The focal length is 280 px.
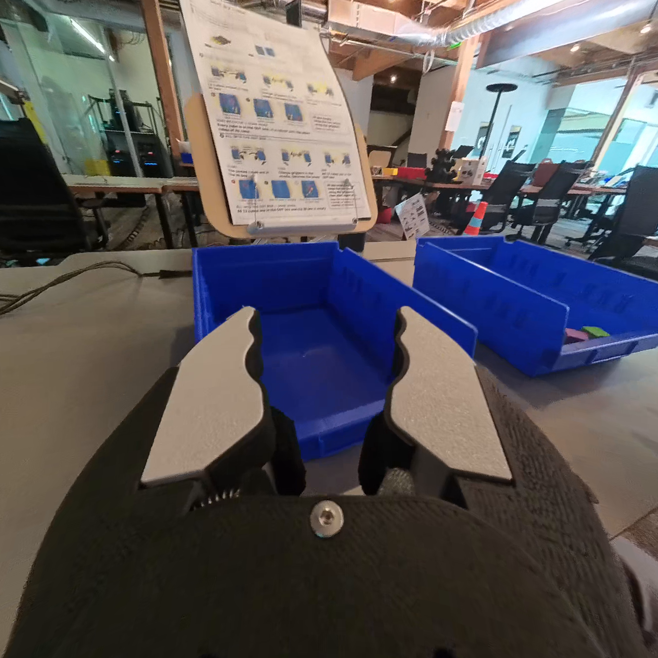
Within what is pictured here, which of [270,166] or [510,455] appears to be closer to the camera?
[510,455]

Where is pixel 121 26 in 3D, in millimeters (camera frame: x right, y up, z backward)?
(-2991, 4367, -3986)

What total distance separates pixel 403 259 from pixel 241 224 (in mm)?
437

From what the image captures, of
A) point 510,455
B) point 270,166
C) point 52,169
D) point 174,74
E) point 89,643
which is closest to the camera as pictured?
point 89,643

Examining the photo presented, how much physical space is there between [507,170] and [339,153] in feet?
8.958

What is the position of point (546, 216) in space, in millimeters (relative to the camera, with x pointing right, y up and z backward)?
(2618, 1354, -3329)

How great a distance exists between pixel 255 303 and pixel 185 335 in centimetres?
10.8

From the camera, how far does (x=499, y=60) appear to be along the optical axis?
442.7 cm

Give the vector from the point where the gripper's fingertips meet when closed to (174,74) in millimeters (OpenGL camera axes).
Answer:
(-2618, 4312, -4539)

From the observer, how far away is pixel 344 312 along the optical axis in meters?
0.423

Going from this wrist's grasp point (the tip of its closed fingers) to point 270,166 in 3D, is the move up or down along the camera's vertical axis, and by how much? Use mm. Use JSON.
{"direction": "up", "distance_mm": 278}

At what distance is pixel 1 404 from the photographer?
257 millimetres

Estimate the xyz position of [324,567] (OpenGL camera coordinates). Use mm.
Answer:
(-1, -38, -44)

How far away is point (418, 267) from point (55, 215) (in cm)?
205.9

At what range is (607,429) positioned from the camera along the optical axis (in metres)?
0.279

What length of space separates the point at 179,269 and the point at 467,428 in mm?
617

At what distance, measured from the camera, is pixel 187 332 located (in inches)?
14.81

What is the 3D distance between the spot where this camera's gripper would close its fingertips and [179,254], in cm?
62.8

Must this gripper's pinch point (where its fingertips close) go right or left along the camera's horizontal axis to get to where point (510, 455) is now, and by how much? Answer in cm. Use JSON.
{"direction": "right", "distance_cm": 4.2}

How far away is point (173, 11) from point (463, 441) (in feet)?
21.677

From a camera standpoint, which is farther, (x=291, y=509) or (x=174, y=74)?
(x=174, y=74)

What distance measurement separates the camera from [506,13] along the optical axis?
365.2 cm

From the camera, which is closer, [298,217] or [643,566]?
[643,566]

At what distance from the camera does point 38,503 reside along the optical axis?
191 mm

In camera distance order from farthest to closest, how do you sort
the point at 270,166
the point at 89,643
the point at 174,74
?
the point at 174,74 > the point at 270,166 > the point at 89,643

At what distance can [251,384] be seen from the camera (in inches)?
3.26

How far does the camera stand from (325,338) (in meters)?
0.382
